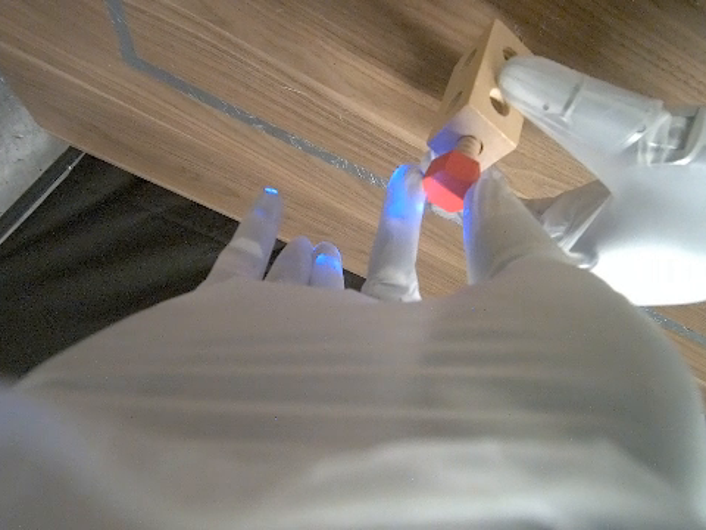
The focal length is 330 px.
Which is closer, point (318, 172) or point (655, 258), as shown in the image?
point (655, 258)

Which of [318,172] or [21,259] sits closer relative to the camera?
[318,172]

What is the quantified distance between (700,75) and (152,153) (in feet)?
2.103

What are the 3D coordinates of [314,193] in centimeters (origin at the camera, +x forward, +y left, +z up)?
(48.7, 5.8, 9.7)

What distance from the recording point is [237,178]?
20.16 inches

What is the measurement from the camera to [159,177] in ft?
1.878

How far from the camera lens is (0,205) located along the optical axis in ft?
1.771

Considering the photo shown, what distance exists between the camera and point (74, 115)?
1.644 ft

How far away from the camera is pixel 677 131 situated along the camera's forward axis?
0.130 metres

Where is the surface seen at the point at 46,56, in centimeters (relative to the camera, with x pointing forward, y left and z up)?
(42.0, 38.6, 24.2)

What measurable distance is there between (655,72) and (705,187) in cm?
17.9

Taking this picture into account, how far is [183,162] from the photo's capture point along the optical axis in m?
0.518

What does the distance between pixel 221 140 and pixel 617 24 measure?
427mm

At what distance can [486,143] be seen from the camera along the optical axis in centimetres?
16.3

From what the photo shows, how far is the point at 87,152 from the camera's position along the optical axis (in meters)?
0.579

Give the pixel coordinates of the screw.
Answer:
[446, 180]

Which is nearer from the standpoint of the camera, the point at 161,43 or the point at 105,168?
the point at 161,43

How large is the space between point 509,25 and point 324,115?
19.2cm
